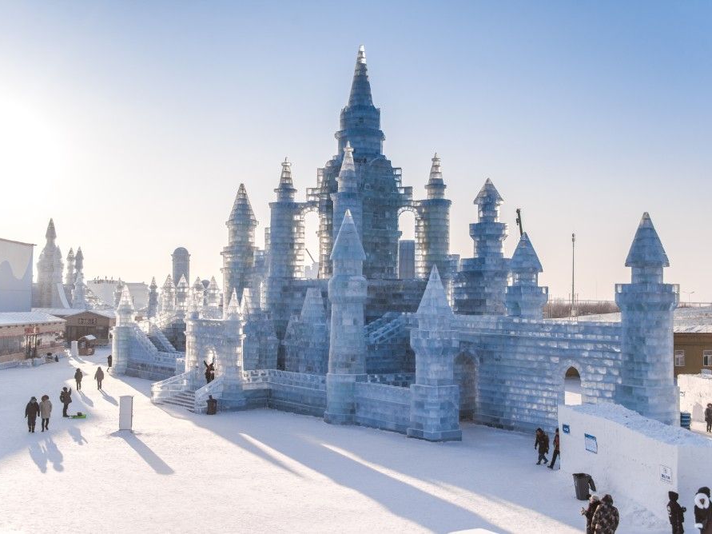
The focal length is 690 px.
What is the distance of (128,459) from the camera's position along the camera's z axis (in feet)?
72.1

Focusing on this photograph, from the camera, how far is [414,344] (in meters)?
26.9

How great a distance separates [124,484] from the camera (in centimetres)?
1897

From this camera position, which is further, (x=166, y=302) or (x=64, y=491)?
(x=166, y=302)

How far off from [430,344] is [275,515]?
11.6 meters

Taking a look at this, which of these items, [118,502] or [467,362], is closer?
[118,502]

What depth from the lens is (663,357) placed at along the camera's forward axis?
2351cm

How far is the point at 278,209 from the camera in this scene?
42737 millimetres

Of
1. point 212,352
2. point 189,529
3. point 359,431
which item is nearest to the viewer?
point 189,529

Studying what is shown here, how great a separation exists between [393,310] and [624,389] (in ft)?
58.1

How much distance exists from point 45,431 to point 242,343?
11.1 meters

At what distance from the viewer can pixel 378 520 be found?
1593cm

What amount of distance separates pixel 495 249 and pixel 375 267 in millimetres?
7826

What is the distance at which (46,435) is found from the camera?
83.9ft

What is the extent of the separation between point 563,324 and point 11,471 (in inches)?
763

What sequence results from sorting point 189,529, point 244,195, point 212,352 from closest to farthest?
point 189,529, point 212,352, point 244,195

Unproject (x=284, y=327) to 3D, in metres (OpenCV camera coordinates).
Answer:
(-4.28, 3.63, 41.37)

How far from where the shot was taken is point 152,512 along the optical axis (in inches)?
648

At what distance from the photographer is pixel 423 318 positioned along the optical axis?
27236 millimetres

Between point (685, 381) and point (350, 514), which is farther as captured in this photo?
point (685, 381)

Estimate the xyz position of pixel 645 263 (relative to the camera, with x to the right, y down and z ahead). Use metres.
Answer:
(9.95, -0.12, 23.89)

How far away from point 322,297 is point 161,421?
40.3ft

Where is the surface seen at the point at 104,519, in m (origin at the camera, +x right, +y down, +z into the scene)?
(-5.83, 5.84, 15.88)
